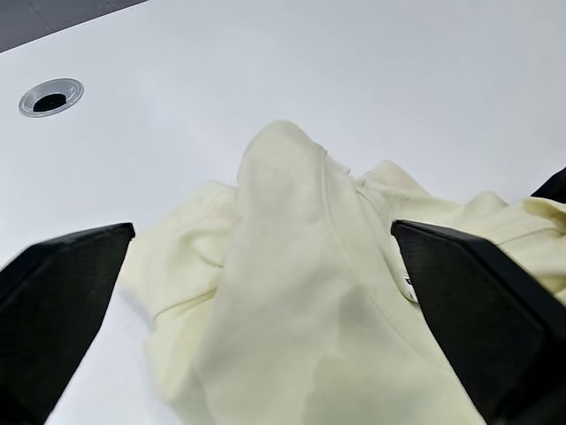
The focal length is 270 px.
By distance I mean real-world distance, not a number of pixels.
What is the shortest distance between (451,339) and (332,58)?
0.36 meters

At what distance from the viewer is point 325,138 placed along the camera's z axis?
264 mm

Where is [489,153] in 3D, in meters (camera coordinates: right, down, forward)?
(0.193, -0.067, 0.250)

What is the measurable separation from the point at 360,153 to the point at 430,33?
26.7 centimetres

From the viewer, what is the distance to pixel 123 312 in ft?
0.54

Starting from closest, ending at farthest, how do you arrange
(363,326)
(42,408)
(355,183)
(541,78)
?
(42,408) < (363,326) < (355,183) < (541,78)

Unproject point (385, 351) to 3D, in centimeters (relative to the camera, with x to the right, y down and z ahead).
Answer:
(5.6, 7.0, 14.9)

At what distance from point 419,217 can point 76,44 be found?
46.1cm

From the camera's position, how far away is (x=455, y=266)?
6.9 centimetres

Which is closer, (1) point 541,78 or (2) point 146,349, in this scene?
(2) point 146,349

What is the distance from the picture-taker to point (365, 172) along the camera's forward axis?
232 millimetres

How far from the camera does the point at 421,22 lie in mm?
387

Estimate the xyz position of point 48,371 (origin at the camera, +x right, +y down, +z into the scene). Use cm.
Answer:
(-5.6, 3.5, 6.2)

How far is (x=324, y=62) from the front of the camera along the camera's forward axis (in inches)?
13.27

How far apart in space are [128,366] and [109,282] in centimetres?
9.4

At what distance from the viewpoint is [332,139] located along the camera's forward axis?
0.26 m

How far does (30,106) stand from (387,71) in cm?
40.7

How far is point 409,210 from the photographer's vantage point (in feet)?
0.68

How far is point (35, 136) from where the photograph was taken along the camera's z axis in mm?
260

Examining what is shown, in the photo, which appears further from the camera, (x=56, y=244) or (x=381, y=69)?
(x=381, y=69)

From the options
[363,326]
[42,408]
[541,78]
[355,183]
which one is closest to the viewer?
[42,408]

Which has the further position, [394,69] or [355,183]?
[394,69]

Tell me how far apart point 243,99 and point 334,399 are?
0.29 m
